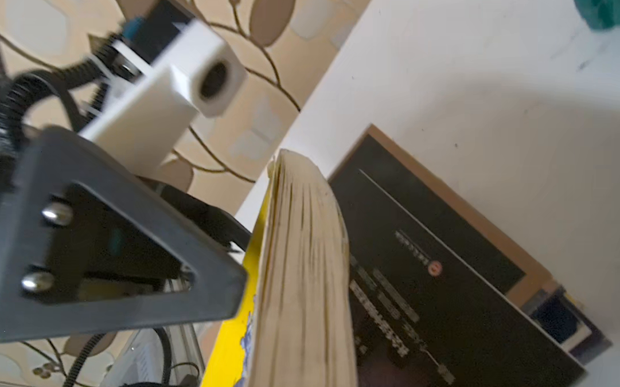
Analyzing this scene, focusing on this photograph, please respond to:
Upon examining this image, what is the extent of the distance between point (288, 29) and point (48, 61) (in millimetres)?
318

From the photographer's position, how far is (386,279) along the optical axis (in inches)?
7.63

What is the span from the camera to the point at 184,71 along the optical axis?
0.177m

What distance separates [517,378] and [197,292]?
4.58 inches

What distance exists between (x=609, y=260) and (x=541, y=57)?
0.519ft

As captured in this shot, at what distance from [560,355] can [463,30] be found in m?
0.325

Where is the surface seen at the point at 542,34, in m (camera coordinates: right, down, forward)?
(0.176, -0.110, 0.321)

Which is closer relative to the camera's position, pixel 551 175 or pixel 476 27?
pixel 551 175

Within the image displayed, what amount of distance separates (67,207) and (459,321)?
0.507 ft

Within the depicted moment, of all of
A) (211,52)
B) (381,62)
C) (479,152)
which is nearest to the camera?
(211,52)

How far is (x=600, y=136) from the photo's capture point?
25.5 centimetres

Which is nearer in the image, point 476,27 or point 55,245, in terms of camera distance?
point 55,245

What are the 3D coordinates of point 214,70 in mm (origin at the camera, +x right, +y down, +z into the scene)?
(-45, -53, 187)

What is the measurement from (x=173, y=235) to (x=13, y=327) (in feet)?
0.211

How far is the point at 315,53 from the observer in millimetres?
624

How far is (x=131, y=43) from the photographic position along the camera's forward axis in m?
0.191

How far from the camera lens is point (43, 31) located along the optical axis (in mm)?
463

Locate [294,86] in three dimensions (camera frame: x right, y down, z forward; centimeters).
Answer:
(-2.6, -15.1, 62.7)

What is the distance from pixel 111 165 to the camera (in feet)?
0.396

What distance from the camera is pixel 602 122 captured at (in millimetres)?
258

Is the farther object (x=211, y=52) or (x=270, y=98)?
(x=270, y=98)

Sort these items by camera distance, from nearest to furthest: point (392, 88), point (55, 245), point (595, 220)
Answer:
point (55, 245) → point (595, 220) → point (392, 88)

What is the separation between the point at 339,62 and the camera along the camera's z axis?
0.529m
